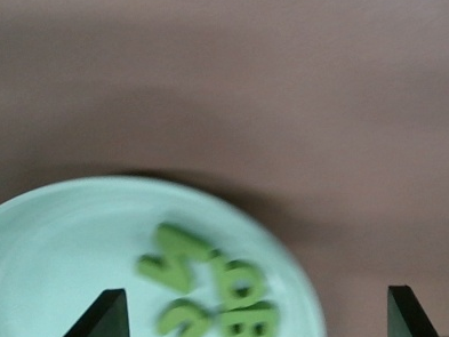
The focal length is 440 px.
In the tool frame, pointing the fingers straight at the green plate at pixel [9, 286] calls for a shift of 5.2in to the left and 1.0in down.
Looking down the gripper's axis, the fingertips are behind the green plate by 2.4in.
